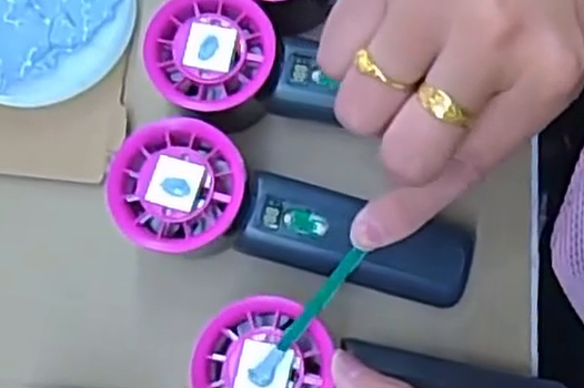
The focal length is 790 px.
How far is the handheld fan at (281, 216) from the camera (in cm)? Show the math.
Edges: (106, 175), (473, 246)
Actual size: about 16.7 cm
Size in pixels = sqrt((473 - 106)^2 + (246 - 175)^2) = 374 px
Depth = focal length * actual size / size in pixels = 790 * 16.7 / 374 = 35.3 cm
